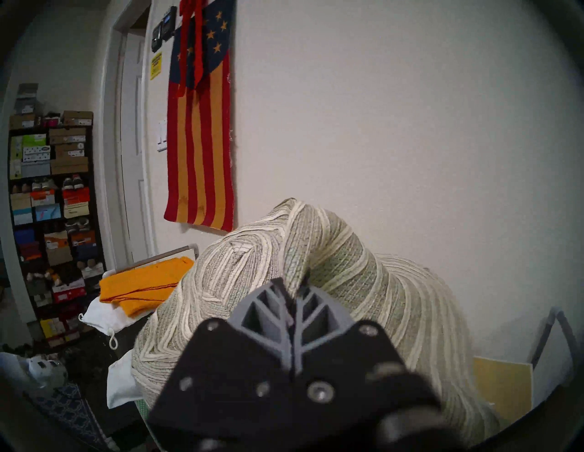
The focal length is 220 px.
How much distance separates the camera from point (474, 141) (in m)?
0.295

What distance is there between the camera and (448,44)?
11.14 inches

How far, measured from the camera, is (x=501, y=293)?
0.961 ft

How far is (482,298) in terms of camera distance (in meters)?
0.312

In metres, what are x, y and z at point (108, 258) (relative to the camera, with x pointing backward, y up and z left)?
(-1.598, -0.290, 1.444)

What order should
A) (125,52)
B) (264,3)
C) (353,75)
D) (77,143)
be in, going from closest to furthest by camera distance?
(353,75), (264,3), (125,52), (77,143)

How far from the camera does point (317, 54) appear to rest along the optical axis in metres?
0.419

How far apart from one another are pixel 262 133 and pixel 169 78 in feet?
1.679

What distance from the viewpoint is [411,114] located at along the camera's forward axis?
34.3cm

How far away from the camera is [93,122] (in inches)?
58.48

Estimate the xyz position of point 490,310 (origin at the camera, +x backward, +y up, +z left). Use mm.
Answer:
(-304, -147, -333)

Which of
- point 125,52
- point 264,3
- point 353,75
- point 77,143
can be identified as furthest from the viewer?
point 77,143

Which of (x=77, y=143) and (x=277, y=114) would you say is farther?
(x=77, y=143)

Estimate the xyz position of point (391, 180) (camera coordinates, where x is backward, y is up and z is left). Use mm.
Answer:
(-379, 73, -180)

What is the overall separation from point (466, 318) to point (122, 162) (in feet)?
6.519

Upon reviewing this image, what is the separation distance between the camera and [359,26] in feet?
1.179

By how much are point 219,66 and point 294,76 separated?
268mm

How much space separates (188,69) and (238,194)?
45.5cm

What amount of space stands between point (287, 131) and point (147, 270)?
19.13 inches

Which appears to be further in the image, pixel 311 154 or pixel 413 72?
pixel 311 154

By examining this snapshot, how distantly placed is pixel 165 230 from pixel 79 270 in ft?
4.621

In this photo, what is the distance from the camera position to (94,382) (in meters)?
0.991
